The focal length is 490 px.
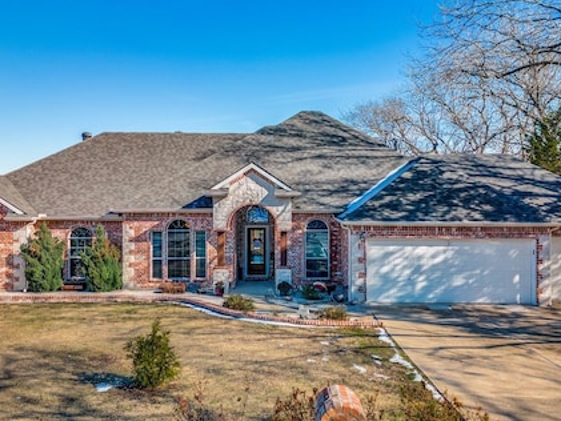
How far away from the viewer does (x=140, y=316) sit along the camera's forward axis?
15.4 meters

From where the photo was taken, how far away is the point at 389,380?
9.47 meters

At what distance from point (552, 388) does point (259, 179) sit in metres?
12.4

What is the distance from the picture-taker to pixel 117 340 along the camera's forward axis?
12569mm

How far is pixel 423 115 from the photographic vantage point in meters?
41.1

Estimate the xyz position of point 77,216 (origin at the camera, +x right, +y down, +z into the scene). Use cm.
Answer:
(-806, 22, 1952)

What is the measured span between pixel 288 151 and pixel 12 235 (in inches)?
478

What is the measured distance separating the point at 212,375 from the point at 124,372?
1827mm

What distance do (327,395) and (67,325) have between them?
11340mm

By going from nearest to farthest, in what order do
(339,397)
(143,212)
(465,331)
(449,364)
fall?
(339,397)
(449,364)
(465,331)
(143,212)

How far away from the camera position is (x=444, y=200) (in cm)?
1739

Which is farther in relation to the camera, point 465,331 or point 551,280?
point 551,280

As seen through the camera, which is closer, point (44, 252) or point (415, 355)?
point (415, 355)

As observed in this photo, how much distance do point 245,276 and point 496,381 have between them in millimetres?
13497

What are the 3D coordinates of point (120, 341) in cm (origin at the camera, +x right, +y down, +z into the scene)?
(-403, 331, 1244)

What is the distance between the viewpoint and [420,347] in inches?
459

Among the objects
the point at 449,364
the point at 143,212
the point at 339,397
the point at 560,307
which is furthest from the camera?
the point at 143,212

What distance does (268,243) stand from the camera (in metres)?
21.5

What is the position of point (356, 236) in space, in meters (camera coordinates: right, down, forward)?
(2.61, 0.88, 16.68)

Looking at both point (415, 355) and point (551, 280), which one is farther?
point (551, 280)

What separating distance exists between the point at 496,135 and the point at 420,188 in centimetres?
2211

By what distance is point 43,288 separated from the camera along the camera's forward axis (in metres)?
18.8

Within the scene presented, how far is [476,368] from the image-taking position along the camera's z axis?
10143 mm
